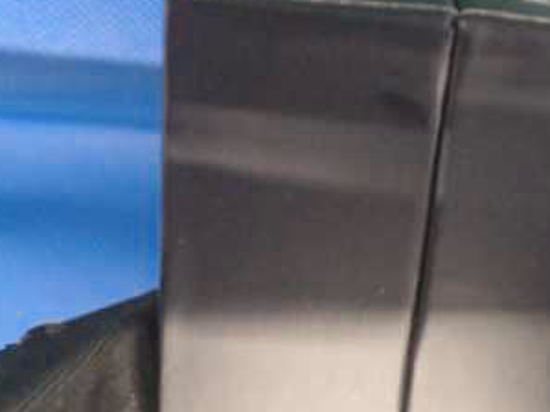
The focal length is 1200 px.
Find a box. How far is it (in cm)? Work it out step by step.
Position in the image: (309, 21)
Edges: (164, 252), (419, 258)
Size in pixels = √((419 − 164)² + (258 − 252)²) = 255 px
Real size ≈ 2.9 cm
Distance = focal length × real size / size in pixels = 1200 × 2.9 / 255 = 13.6 cm
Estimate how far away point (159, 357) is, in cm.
15.6
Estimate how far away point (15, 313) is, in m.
0.265
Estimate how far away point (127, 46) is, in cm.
24.3
